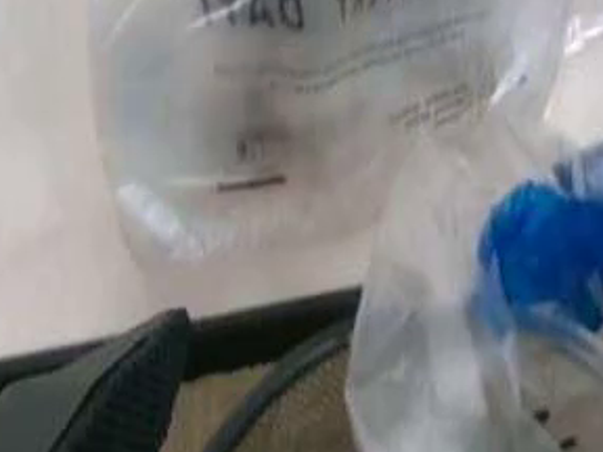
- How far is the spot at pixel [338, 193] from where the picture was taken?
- 424 mm
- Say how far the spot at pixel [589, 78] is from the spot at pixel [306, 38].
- 297 mm
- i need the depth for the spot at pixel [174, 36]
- 357 mm
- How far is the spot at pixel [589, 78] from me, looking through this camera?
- 550 mm
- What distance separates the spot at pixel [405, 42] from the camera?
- 410 mm
